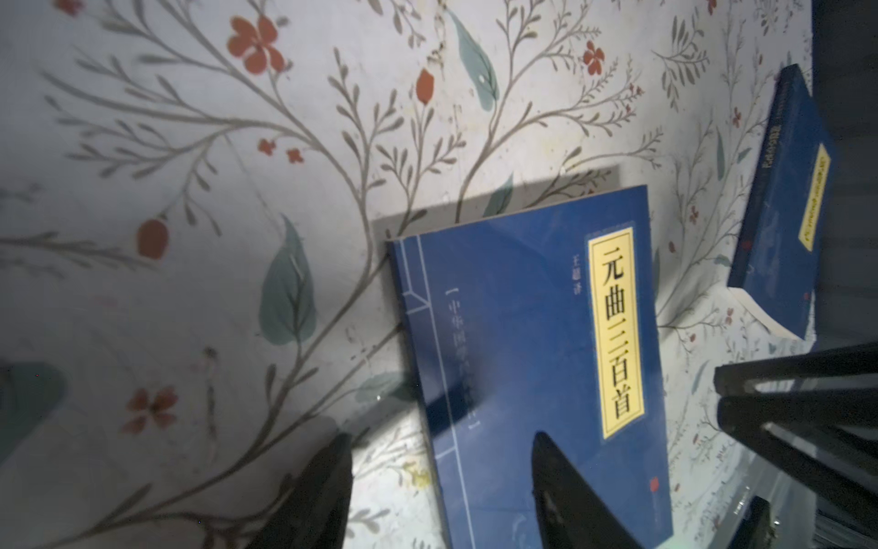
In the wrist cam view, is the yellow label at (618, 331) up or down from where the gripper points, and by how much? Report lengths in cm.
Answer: up by 0.4
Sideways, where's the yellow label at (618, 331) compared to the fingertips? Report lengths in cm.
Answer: right by 8.0
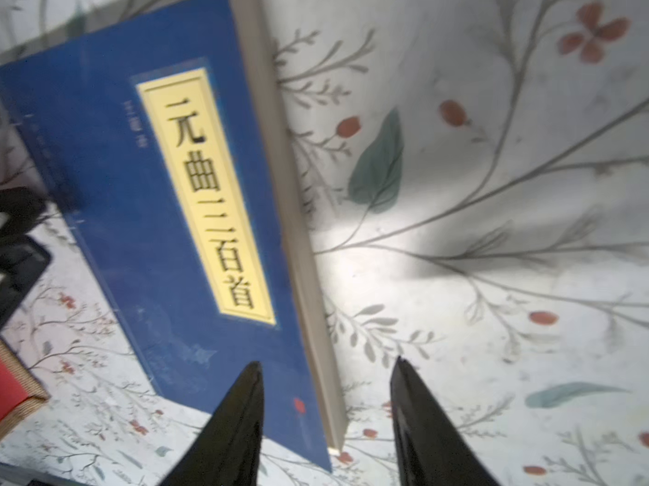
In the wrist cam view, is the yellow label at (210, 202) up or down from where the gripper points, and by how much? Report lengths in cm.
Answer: up by 3.8
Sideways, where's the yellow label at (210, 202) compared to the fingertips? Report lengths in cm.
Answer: left by 4.6
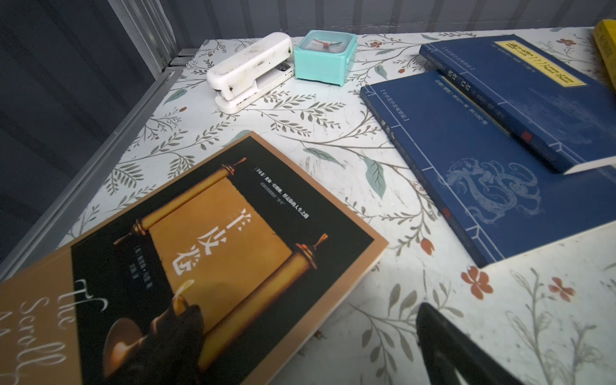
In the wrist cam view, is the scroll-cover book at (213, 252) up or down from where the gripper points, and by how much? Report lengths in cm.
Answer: up by 0.2
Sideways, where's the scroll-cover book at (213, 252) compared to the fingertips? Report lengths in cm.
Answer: left by 5.5
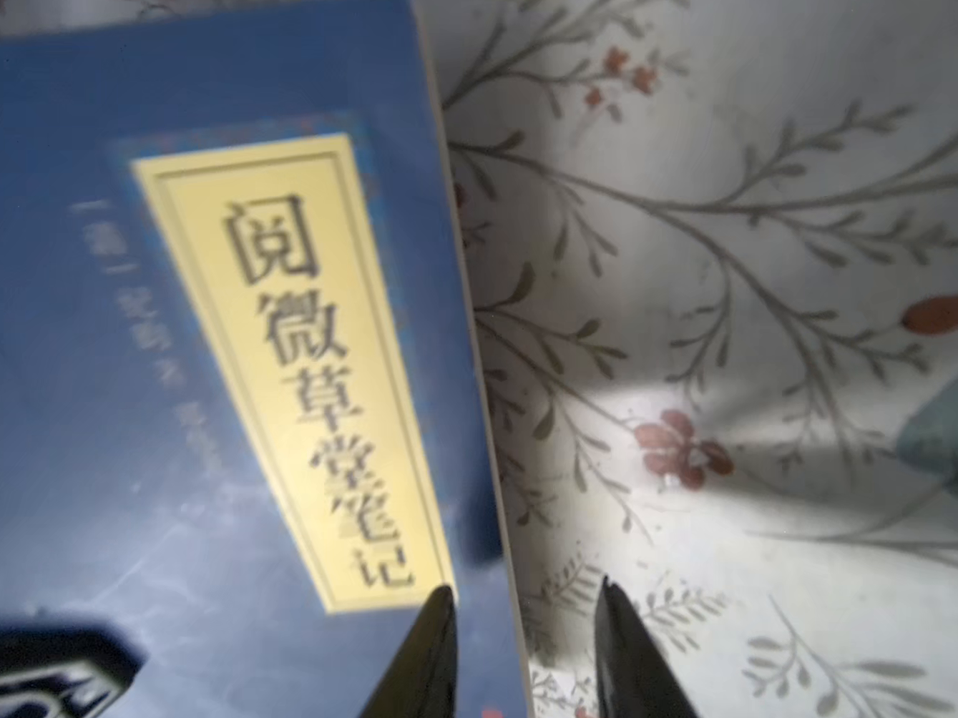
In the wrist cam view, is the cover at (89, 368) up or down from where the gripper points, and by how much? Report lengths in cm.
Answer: up by 4.7
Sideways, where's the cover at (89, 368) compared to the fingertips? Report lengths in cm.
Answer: left by 7.7
